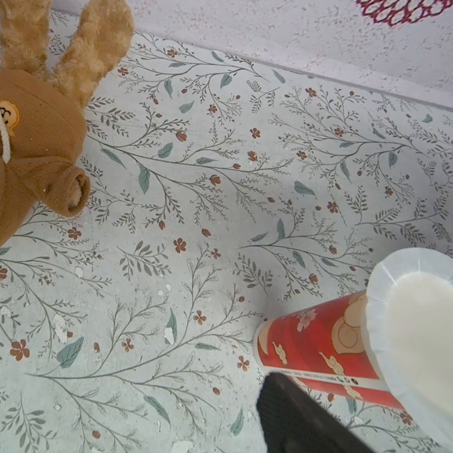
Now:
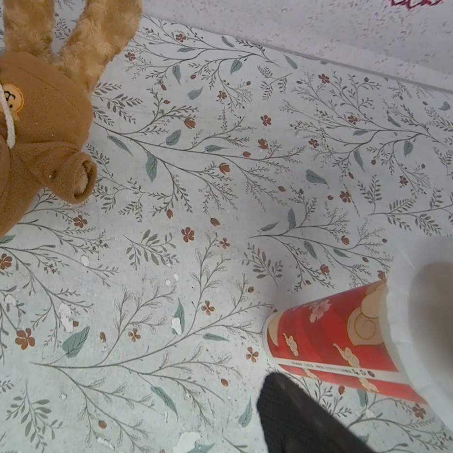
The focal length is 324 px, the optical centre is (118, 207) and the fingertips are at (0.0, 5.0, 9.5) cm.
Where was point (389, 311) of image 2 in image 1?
[368, 321]
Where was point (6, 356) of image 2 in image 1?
[1, 368]
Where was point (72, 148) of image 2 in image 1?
[66, 162]
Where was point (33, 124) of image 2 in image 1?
[28, 139]
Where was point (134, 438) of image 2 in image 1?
[128, 448]
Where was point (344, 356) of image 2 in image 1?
[330, 364]
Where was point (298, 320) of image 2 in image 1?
[286, 329]
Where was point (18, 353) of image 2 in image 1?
[12, 364]
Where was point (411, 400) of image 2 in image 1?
[394, 406]
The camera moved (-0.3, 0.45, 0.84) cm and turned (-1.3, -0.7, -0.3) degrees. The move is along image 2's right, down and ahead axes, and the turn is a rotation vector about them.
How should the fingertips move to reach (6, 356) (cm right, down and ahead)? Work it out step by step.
Match in image 1: (1, 368)
Lens distortion: small
Corrected for the turn = (1, 368) rotated by (1.3, 0.7, 0.3) degrees = (6, 358)
Disparity in y = 358 - 356 = 2 px, too small to triangulate
Depth by eye: about 30.1 cm
Right of the camera: about -10.3 cm
Down from the camera: about 13.0 cm
From the fingertips = (right, down, depth) - fingertips = (-10.3, 13.0, 30.1) - (0.0, 5.0, 9.5) = (-10.3, 8.0, 20.6) cm
Between the fingers? no
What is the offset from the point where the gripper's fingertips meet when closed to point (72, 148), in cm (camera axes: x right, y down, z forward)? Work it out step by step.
Match in image 1: (66, 162)
Lens distortion: small
Corrected for the turn = (66, 162) rotated by (1.3, 0.7, 0.3) degrees = (70, 154)
Disparity in y = 154 - 148 = 6 px, too small to triangulate
Depth by eye: about 31.0 cm
Right of the camera: about -4.5 cm
Down from the camera: about -5.3 cm
From the fingertips = (right, down, depth) - fingertips = (-4.5, -5.3, 31.0) - (0.0, 5.0, 9.5) = (-4.5, -10.3, 21.5) cm
Between the fingers? no
